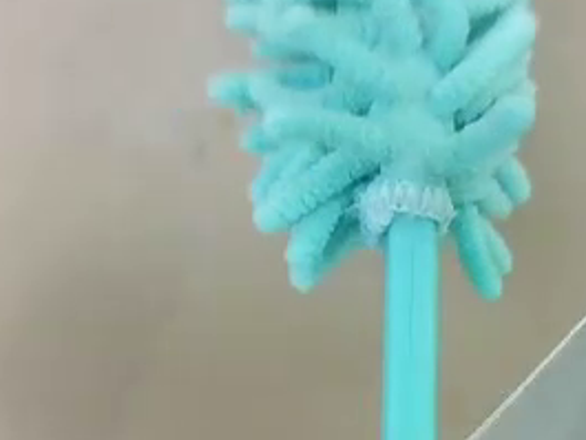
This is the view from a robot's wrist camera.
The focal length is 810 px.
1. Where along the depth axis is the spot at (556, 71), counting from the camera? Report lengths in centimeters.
About 39.7 cm from the camera.
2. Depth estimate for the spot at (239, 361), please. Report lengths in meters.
Its depth is about 0.450 m.
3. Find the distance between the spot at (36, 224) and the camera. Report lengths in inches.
I'd estimate 17.7 in.
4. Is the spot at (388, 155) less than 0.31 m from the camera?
yes
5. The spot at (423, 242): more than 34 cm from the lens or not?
no
